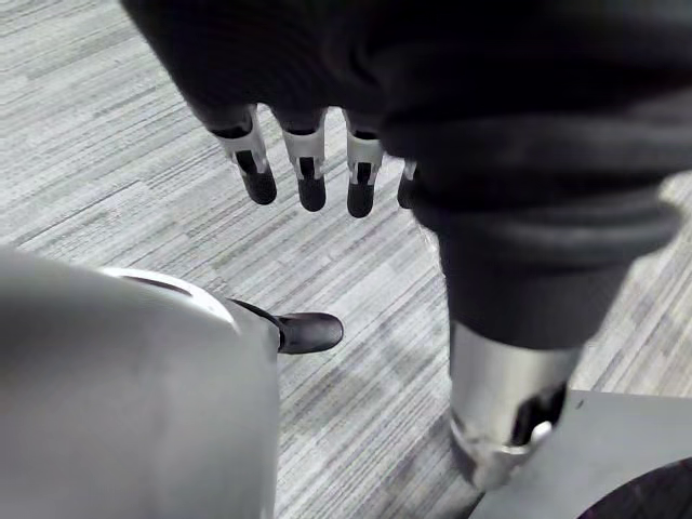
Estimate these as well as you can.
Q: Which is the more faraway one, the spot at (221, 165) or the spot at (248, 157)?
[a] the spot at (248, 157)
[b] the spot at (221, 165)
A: b
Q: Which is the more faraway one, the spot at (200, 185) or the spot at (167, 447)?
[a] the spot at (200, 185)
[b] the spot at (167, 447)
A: a
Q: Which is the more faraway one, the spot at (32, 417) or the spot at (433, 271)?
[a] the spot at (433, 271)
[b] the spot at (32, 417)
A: a
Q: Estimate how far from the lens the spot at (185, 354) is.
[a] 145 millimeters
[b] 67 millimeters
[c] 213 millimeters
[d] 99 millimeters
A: a
